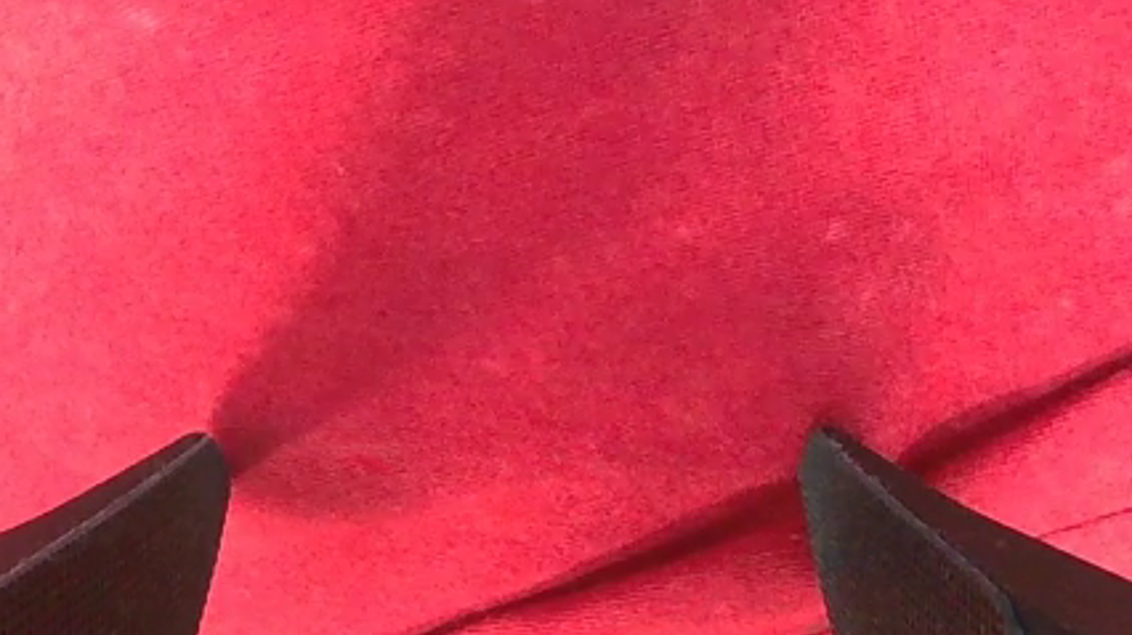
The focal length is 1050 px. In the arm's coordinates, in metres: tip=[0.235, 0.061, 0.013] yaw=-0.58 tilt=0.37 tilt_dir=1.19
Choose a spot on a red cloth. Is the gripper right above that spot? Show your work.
Red cloth: pixel (503, 102)
Spot straight below the gripper: (508, 453)
Gap right in the image ≈ 0.002 m
Gap up in the image ≈ 0.052 m
Image right, in the arm's axes = (cos(yaw), sin(yaw)) = (cos(-0.58), sin(-0.58)) = (0.836, -0.548)
Image up, in the arm's axes = (-sin(yaw), cos(yaw)) = (0.548, 0.836)
Move = gap right × image right + gap up × image up = 0.002 × (0.836, -0.548) + 0.052 × (0.548, 0.836) = (0.030, 0.042) m
New position = tip + move = (0.235, 0.061) + (0.030, 0.042) = (0.265, 0.103) m
Distance to move = √(0.030² + 0.042²) = 0.052 m
Lined up (within 0.02 m)? 0.052 ≥ 0.02, so no
